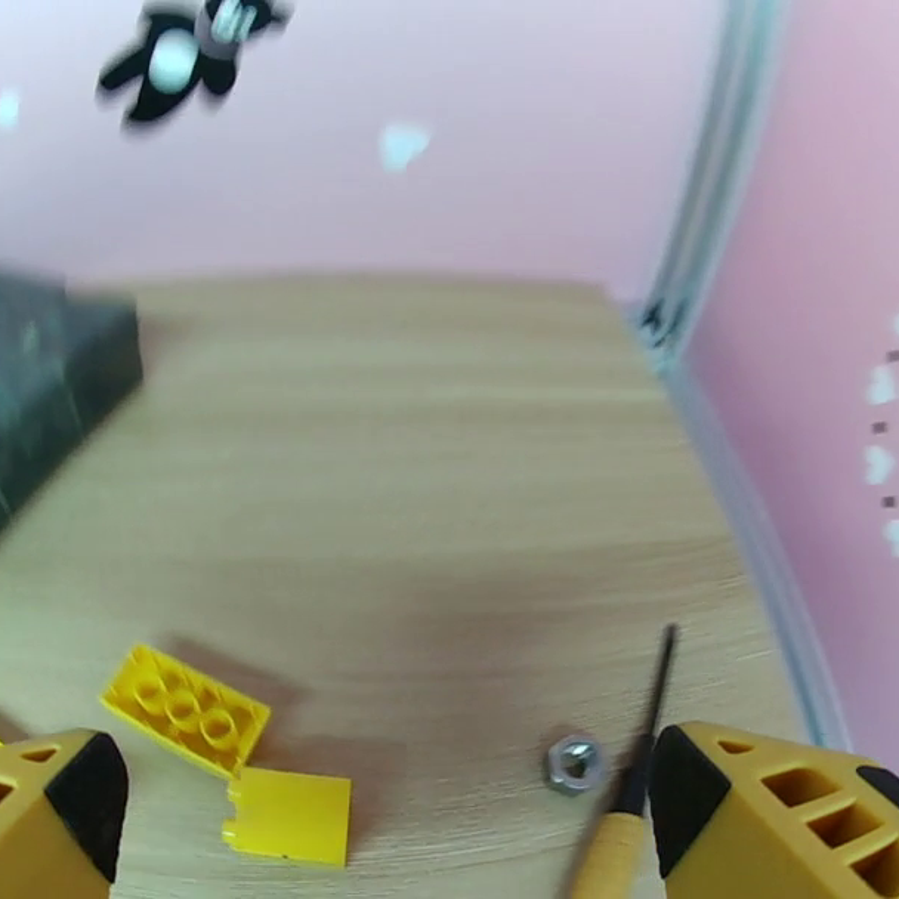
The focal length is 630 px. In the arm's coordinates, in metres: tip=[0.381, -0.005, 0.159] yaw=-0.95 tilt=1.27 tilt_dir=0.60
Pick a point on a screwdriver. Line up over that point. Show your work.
Screwdriver: pixel (632, 791)
Where the gripper would land: (364, 878)
Offset right in the image ≈ 0.106 m
Offset up in the image ≈ 0.026 m
Image right, in the arm's axes = (cos(yaw), sin(yaw)) = (cos(-0.95), sin(-0.95)) = (0.582, -0.813)
Image up, in the arm's axes = (-sin(yaw), cos(yaw)) = (0.813, 0.582)
Move = offset right * image right + offset up * image up = 0.106 * (0.582, -0.813) + 0.026 * (0.813, 0.582) = (0.083, -0.071) m
Goal = tip + move = (0.381, -0.005) + (0.083, -0.071) = (0.464, -0.076) m
Distance to move = sqrt(0.083^2 + (-0.071)^2) = 0.109 m
Lined up to begin with (within 0.02 m)? 0.109 >= 0.02, so no
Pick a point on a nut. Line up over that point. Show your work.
Nut: pixel (574, 763)
Where the gripper would land: (364, 878)
Offset right in the image ≈ 0.085 m
Offset up in the image ≈ 0.044 m
Image right, in the arm's axes = (cos(yaw), sin(yaw)) = (cos(-0.95), sin(-0.95)) = (0.582, -0.813)
Image up, in the arm's axes = (-sin(yaw), cos(yaw)) = (0.813, 0.582)
Move = offset right * image right + offset up * image up = 0.085 * (0.582, -0.813) + 0.044 * (0.813, 0.582) = (0.085, -0.043) m
Goal = tip + move = (0.381, -0.005) + (0.085, -0.043) = (0.466, -0.048) m
Distance to move = sqrt(0.085^2 + (-0.043)^2) = 0.095 m
Lined up to begin with (within 0.02 m)? 0.095 >= 0.02, so no
